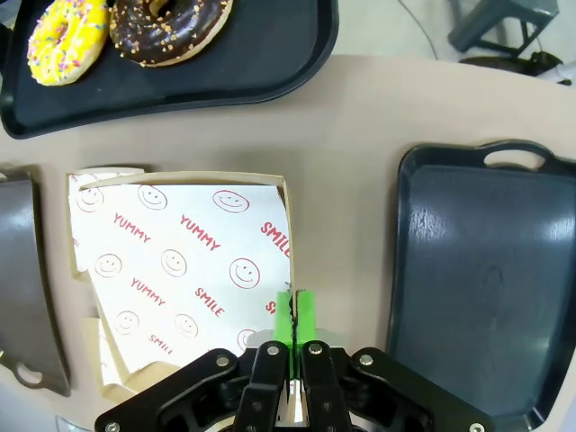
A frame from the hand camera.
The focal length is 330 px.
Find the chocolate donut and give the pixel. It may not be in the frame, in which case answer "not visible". x=172, y=27
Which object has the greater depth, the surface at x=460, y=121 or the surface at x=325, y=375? surface at x=460, y=121
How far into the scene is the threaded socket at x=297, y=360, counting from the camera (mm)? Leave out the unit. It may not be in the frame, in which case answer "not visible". not visible
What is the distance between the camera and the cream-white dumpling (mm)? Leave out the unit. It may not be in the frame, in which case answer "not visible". not visible
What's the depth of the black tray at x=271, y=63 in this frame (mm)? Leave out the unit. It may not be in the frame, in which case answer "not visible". 328
